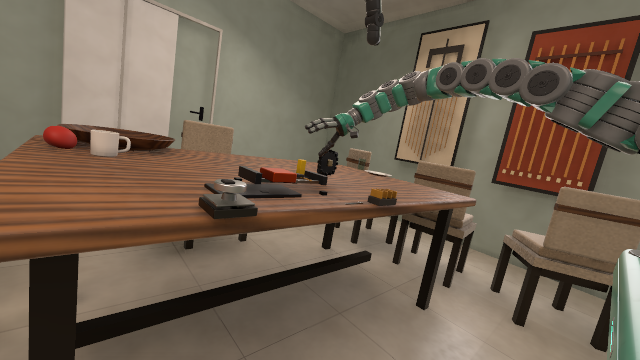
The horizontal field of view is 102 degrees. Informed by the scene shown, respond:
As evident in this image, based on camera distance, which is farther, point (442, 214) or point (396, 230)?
point (396, 230)

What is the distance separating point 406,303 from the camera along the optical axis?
1755 mm

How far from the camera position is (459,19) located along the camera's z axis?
11.033 feet

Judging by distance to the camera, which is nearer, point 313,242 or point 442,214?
point 442,214

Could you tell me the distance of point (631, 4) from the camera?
2304 millimetres

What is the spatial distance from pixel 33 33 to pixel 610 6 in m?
5.347

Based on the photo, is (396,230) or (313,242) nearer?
(313,242)

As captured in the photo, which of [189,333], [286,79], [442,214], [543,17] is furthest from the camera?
[286,79]

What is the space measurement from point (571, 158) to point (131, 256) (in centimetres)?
376.4

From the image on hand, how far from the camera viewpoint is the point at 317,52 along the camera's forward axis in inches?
179.06

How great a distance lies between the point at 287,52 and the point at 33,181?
4161mm

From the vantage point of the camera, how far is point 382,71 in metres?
4.209

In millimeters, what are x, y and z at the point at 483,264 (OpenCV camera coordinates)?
(1713, 885, 2729)

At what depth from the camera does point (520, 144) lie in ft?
9.095

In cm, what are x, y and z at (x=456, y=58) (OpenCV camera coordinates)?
(171.6, -152.7, 327.4)

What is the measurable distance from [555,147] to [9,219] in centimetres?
355.0

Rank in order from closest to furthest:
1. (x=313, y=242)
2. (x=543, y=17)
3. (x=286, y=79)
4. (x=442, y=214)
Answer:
(x=442, y=214) < (x=313, y=242) < (x=543, y=17) < (x=286, y=79)

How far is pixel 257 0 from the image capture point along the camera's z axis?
12.099 ft

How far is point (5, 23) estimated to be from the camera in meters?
2.312

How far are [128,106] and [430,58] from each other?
3751mm

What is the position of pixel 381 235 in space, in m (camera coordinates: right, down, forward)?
(0.730, 0.659, 3.093)

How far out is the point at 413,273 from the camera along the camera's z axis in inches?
87.72

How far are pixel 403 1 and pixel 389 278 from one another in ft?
11.672
